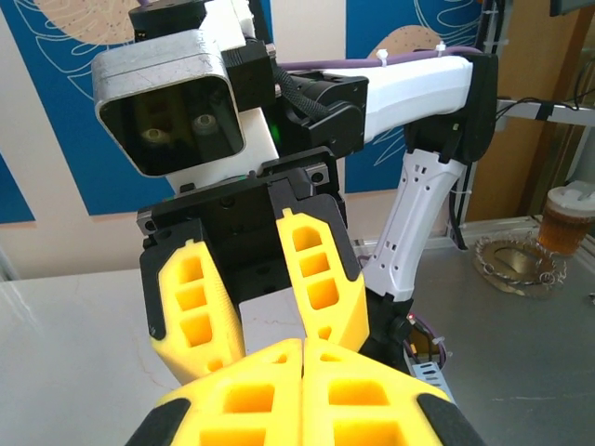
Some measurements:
Input: what depth is point (259, 197) at
Give it in centimetres.
Output: 16.0 cm
Input: What's the camera's distance to point (472, 128) (centimetres)?
Output: 40.0 cm
Input: i need the depth for point (453, 233)
Give it in centimetres.
Output: 81.2 cm
Input: In this picture, how far from the camera is point (209, 259) (centimetres)?
Output: 14.1 cm
Input: Point (177, 276) — depth (centimetres)?
Output: 13.7 cm
Input: depth check: point (93, 151) beyond point (213, 197)? Yes or no?
Output: yes
